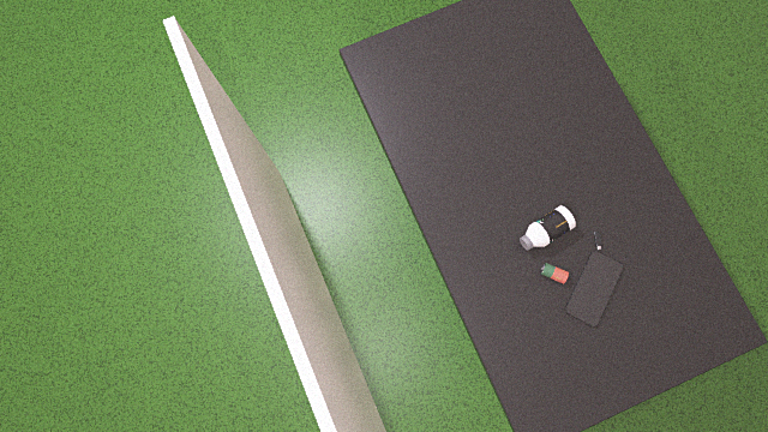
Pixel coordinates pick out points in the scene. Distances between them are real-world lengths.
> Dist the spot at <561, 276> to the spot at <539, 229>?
106 millimeters.
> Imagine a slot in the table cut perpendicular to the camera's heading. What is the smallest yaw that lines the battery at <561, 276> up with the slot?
24 degrees.
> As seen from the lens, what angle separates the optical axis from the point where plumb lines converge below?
12 degrees.
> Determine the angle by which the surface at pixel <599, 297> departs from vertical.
90 degrees.
